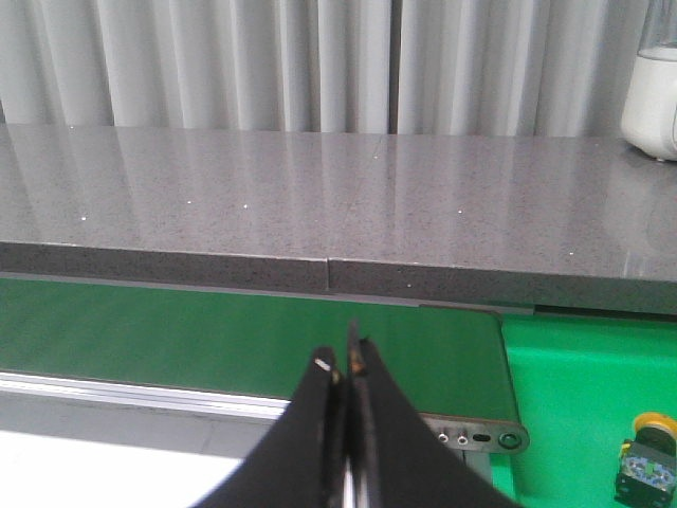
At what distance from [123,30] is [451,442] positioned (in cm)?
114.3

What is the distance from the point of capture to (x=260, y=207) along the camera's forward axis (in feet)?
2.388

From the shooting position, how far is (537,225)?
0.652 m

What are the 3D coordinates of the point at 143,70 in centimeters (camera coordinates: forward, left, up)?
(122.1, 44.6, 39.8)

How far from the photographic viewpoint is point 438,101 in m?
1.152

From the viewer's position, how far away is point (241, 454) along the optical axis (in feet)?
1.483

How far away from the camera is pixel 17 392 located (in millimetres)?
448

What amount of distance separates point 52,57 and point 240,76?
0.447 metres

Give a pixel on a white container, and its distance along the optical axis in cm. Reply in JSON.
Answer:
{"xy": [651, 95], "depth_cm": 87.7}

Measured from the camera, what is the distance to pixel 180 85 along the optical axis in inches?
47.16

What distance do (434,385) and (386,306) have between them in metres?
0.119

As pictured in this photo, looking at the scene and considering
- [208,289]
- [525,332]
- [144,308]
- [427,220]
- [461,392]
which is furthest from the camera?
[427,220]

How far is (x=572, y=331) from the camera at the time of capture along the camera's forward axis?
56.1cm

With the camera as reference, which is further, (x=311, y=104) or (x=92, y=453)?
(x=311, y=104)

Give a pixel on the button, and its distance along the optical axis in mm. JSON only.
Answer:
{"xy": [645, 458], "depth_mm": 398}

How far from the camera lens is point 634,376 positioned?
53.1cm

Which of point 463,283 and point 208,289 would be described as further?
point 208,289

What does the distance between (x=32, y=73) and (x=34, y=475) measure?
1.123 metres

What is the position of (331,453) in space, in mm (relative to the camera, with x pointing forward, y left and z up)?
(80, 1, -32)
